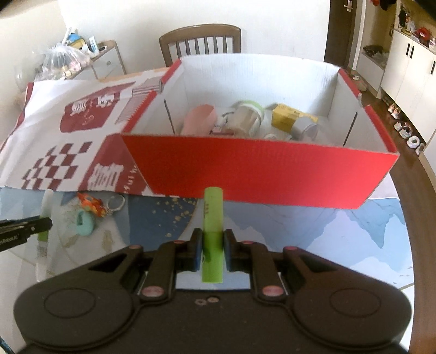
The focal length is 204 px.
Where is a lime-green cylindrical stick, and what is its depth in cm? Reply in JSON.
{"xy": [212, 226], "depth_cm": 13.2}
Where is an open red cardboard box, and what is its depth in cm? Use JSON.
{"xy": [259, 169], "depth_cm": 18.7}
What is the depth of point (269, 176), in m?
0.194
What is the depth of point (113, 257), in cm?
7.6
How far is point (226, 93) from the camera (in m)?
0.344
